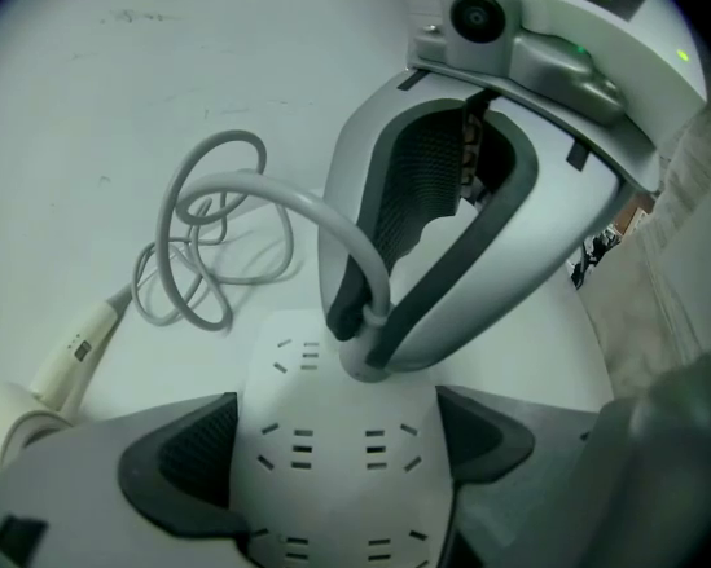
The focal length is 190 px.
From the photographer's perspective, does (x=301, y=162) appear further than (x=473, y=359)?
Yes

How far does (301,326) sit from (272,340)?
17 mm

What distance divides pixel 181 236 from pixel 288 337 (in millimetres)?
246

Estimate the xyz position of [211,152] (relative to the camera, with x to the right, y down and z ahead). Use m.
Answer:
(-0.201, -0.197, 0.213)

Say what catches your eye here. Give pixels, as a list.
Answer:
- white power strip (339,491)

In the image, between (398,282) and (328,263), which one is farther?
(398,282)

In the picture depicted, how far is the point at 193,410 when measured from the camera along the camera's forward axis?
5.2cm

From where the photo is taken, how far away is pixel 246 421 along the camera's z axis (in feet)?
0.22

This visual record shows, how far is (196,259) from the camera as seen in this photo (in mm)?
146

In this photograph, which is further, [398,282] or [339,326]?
[398,282]

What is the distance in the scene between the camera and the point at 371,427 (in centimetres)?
7.1

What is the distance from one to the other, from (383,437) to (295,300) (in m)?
0.12

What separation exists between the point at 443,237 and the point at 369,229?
0.24 metres

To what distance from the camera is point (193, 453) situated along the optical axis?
0.04m

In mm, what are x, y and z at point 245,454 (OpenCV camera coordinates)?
(-44, 70, 55)

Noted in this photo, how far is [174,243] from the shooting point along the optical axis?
18.8 cm

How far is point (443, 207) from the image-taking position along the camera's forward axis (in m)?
0.09

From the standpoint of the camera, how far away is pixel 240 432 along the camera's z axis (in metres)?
0.06
